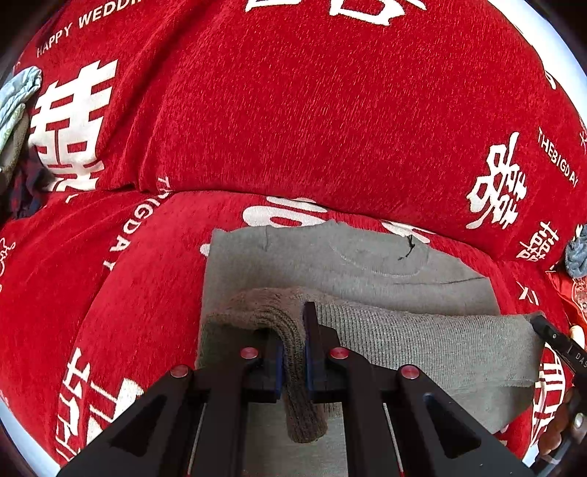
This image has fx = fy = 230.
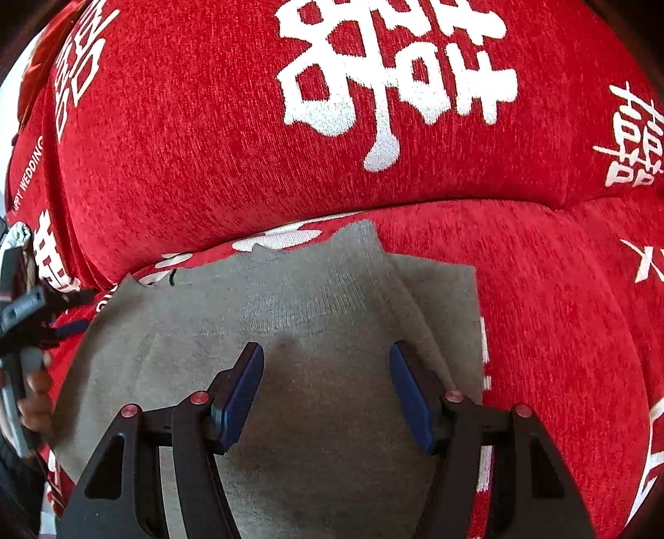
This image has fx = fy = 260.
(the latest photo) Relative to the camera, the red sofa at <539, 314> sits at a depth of 11.9 cm.
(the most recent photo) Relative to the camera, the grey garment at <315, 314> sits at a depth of 15.1 cm.
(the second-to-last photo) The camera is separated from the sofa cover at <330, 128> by 24.8 cm.
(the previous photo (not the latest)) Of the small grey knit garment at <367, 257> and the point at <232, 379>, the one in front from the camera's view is the point at <232, 379>.
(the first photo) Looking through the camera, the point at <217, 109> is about 24.0 cm away.
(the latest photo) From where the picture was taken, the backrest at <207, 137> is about 17.2 cm away.
